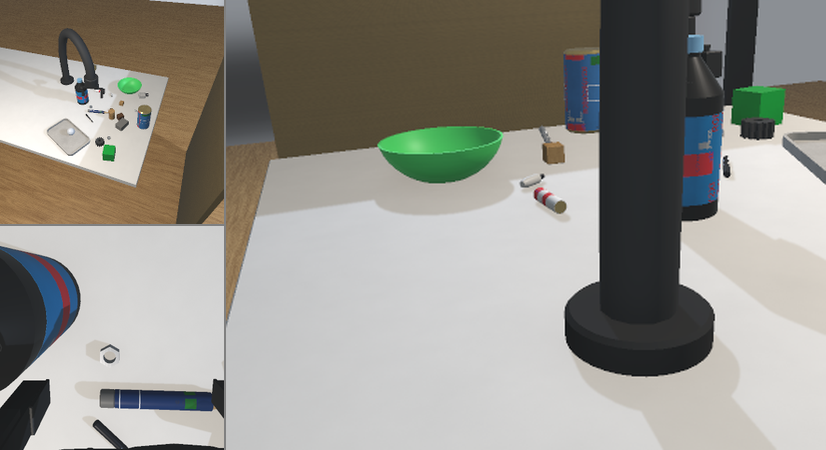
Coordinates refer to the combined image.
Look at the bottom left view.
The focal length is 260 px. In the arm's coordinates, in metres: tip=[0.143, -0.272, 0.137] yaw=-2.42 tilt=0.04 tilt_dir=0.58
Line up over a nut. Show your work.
Nut: pixel (108, 362)
Going straight down, the gripper lands at: (128, 349)
Offset right in the picture ≈ -0.018 m
Offset up in the picture ≈ -0.010 m
Picture right, in the arm's axes = (cos(yaw), sin(yaw)) = (cos(-2.42), sin(-2.42)) = (-0.751, -0.661)
Picture up, in the arm's axes = (-sin(yaw), cos(yaw)) = (0.661, -0.751)
Move = offset right * picture right + offset up * picture up = -0.018 * (-0.751, -0.661) + (-0.010) * (0.661, -0.751) = (0.007, 0.019) m
Goal = tip + move = (0.143, -0.272) + (0.007, 0.019) = (0.150, -0.253) m
Distance to move = sqrt(0.007^2 + 0.019^2) = 0.02025 m
Already lined up (within 0.02 m)? 0.02025 >= 0.02, so no
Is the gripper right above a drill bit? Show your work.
Drill bit: pixel (108, 434)
Going straight down, the gripper lands at: (128, 349)
Offset right in the picture ≈ -0.018 m
Offset up in the picture ≈ -0.078 m
Picture right, in the arm's axes = (cos(yaw), sin(yaw)) = (cos(-2.42), sin(-2.42)) = (-0.751, -0.661)
Picture up, in the arm's axes = (-sin(yaw), cos(yaw)) = (0.661, -0.751)
Move = offset right * picture right + offset up * picture up = -0.018 * (-0.751, -0.661) + (-0.078) * (0.661, -0.751) = (-0.038, 0.070) m
Goal = tip + move = (0.143, -0.272) + (-0.038, 0.070) = (0.105, -0.202) m
Distance to move = sqrt((-0.038)^2 + 0.070^2) = 0.080 m
Lined up (within 0.02 m)? 0.080 >= 0.02, so no
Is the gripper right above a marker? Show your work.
Marker: pixel (156, 400)
Going straight down, the gripper lands at: (128, 349)
Offset right in the picture ≈ 0.023 m
Offset up in the picture ≈ -0.039 m
Picture right, in the arm's axes = (cos(yaw), sin(yaw)) = (cos(-2.42), sin(-2.42)) = (-0.751, -0.661)
Picture up, in the arm's axes = (-sin(yaw), cos(yaw)) = (0.661, -0.751)
Move = offset right * picture right + offset up * picture up = 0.023 * (-0.751, -0.661) + (-0.039) * (0.661, -0.751) = (-0.043, 0.014) m
Goal = tip + move = (0.143, -0.272) + (-0.043, 0.014) = (0.100, -0.258) m
Distance to move = sqrt((-0.043)^2 + 0.014^2) = 0.045 m
Lined up (within 0.02 m)? 0.045 >= 0.02, so no
